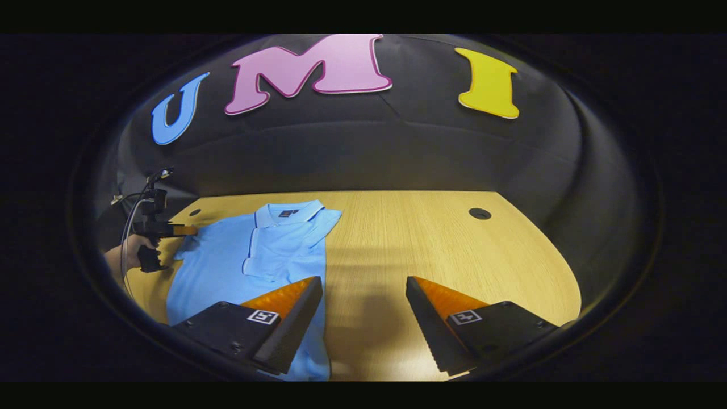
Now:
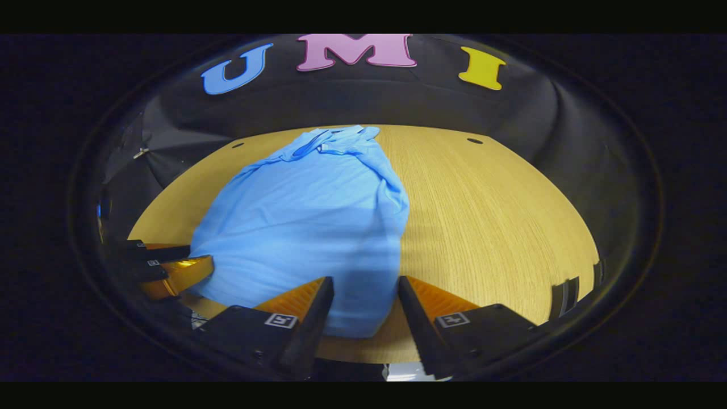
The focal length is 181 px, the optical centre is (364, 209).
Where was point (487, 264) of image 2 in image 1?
out of view
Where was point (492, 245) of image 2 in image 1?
out of view
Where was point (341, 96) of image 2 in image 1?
[292, 153]
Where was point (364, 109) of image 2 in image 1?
[325, 169]
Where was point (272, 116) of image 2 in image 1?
[225, 176]
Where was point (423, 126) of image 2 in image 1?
[409, 189]
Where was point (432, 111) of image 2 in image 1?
[421, 166]
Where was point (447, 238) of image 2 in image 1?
out of view
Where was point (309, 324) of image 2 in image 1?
on the gripper
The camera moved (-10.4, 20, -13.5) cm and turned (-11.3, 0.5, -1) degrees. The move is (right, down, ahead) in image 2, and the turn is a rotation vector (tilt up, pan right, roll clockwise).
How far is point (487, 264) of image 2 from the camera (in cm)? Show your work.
Same point in image 1: out of view, so can't triangulate
Depth by eye ≈ 15.6 cm
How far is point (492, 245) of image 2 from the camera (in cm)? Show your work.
Same point in image 1: out of view, so can't triangulate
Depth by eye ≈ 17.6 cm
